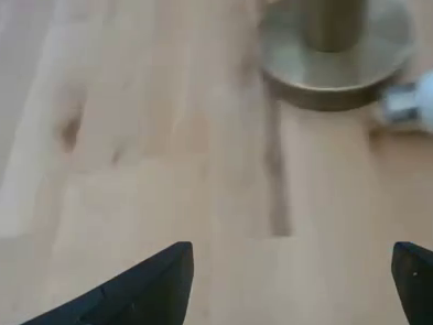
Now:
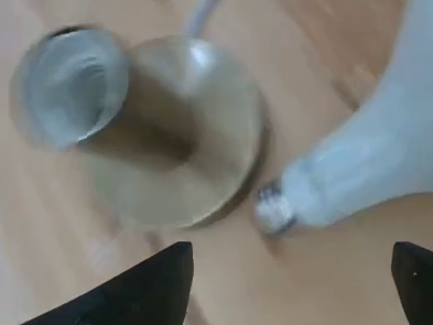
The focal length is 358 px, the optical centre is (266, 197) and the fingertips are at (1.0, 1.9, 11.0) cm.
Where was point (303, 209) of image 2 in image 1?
[427, 111]
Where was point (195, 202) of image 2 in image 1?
[328, 76]
